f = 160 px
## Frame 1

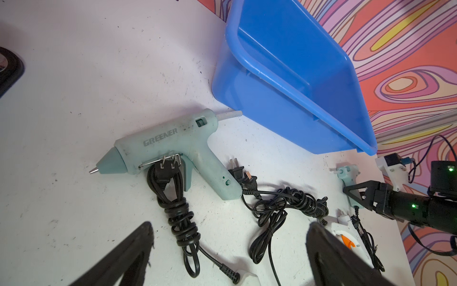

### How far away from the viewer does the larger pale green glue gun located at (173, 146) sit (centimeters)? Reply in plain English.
Estimated at 20.8 centimetres.

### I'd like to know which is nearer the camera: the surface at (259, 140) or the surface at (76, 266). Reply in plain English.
The surface at (76, 266).

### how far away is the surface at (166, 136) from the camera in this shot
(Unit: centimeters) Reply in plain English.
It's roughly 20.3 centimetres from the lens.

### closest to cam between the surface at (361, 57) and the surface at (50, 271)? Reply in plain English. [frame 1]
The surface at (50, 271) is closer.

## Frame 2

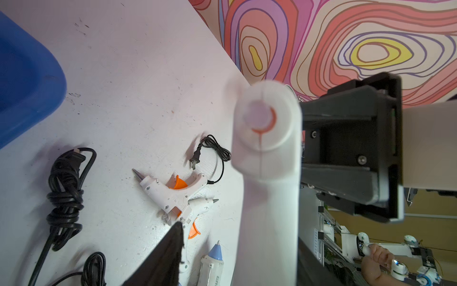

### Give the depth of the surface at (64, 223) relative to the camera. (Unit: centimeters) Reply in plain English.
About 20.4 centimetres.

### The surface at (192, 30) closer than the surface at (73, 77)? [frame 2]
no

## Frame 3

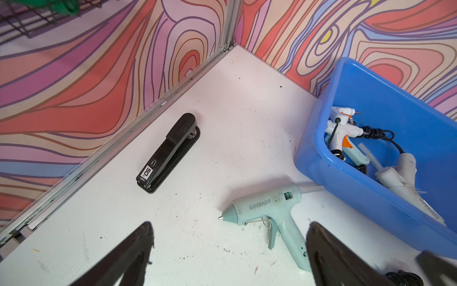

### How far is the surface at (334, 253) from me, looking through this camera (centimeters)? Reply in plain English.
I'd estimate 7.2 centimetres.

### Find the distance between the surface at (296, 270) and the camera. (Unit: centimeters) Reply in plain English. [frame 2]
Its depth is about 6.4 centimetres.

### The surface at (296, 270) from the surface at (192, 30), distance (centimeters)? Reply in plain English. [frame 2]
Around 54.1 centimetres, point to point.

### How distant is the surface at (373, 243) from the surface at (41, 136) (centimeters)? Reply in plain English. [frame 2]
They're about 125.9 centimetres apart.

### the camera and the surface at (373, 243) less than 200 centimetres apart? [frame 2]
yes

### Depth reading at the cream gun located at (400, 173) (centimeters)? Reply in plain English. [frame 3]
38.5 centimetres or so.

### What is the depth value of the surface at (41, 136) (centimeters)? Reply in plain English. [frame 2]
The camera is 21.9 centimetres from the surface at (41, 136).

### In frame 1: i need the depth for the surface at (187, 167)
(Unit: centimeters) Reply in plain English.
Estimated at 21.6 centimetres.

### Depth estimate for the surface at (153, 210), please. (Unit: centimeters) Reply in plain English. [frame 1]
The surface at (153, 210) sits about 20.3 centimetres away.

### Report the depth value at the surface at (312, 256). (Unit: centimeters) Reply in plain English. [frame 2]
The surface at (312, 256) sits about 7.0 centimetres away.

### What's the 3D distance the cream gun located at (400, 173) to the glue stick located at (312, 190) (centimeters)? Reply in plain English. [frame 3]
Straight line: 22.5 centimetres.

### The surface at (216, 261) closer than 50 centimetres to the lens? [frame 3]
yes

